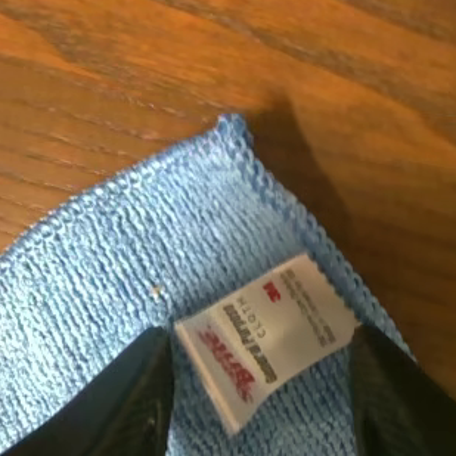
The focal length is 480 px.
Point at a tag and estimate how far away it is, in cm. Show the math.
Pixel: (281, 323)
Opposite edges: (202, 379), (343, 301)
Apparent size = √((343 - 202)² + (379 - 301)²) = 161 px
Actual size ≈ 2.8 cm
Depth = focal length × actual size / apparent size = 480 × 2.8 / 161 = 8.3 cm
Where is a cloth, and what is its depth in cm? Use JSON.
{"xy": [166, 236], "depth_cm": 9.3}
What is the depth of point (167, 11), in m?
0.106
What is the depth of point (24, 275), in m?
0.100
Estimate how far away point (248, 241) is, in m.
0.091
